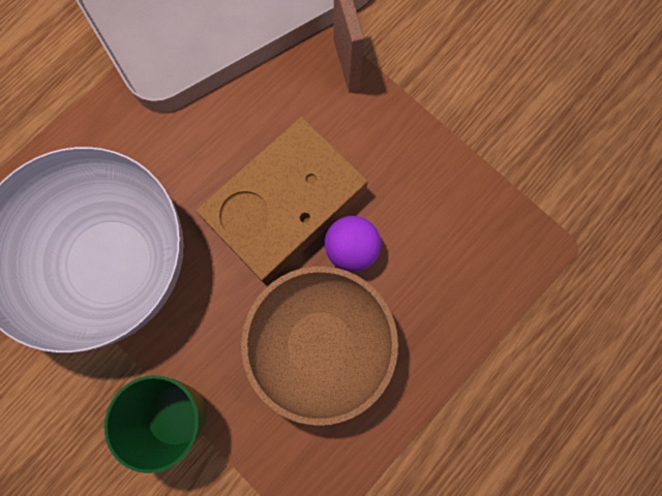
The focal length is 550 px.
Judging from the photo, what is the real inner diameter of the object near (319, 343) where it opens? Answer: about 10 centimeters
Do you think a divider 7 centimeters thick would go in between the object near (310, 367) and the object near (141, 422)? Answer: no
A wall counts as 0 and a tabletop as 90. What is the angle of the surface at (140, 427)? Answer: about 8°
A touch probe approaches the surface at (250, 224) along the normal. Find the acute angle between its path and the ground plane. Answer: about 90°
